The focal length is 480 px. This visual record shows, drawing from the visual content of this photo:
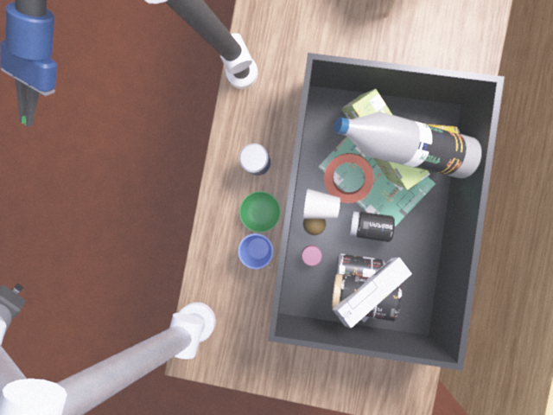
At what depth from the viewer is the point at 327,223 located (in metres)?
1.203

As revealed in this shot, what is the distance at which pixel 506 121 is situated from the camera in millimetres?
1511

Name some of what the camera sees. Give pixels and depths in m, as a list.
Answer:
- cup (256, 251): 1.210 m
- can (255, 159): 1.092 m
- ball (314, 226): 1.149 m
- bottle (412, 143): 0.912 m

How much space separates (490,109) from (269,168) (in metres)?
0.513

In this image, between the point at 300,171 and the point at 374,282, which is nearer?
the point at 374,282

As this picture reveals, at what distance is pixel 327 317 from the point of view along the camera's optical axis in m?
1.203

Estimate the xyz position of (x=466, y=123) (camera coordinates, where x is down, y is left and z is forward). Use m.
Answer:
(-0.198, -0.445, 1.130)

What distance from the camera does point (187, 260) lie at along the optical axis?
4.011ft

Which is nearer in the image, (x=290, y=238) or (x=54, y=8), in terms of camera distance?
(x=290, y=238)

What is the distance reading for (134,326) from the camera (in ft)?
7.097

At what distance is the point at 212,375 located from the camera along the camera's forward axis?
4.001 ft

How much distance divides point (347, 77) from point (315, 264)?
44.3 cm

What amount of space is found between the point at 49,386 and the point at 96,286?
5.398ft

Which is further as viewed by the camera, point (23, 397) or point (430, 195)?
point (430, 195)

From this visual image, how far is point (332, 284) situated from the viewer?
47.36 inches

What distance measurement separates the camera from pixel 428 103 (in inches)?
46.93

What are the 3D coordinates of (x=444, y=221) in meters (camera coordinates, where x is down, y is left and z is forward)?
(0.035, -0.416, 1.190)

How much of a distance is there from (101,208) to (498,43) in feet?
5.611
